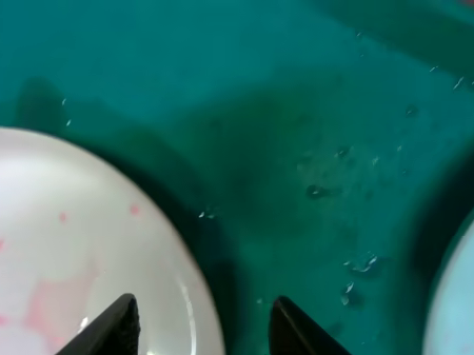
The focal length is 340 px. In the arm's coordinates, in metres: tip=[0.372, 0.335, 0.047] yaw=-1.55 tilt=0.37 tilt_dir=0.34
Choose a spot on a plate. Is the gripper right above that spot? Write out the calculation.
Plate: at (19, 233)
Spot straight below the gripper: (217, 261)
Gap right in the image ~ -0.089 m
Gap up in the image ~ 0.010 m
Image right, in the arm's axes = (cos(yaw), sin(yaw)) = (cos(-1.55), sin(-1.55)) = (0.021, -1.000)
Image up, in the arm's axes = (-sin(yaw), cos(yaw)) = (1.000, 0.021)
Move = gap right * image right + gap up * image up = -0.089 * (0.021, -1.000) + 0.010 * (1.000, 0.021) = (0.008, 0.089) m
Target = tip + move = (0.372, 0.335) + (0.008, 0.089) = (0.380, 0.424) m
Length of the move = sqrt(0.008**2 + 0.089**2) = 0.089 m
Lined up (within 0.02 m)? 0.089 >= 0.02, so no
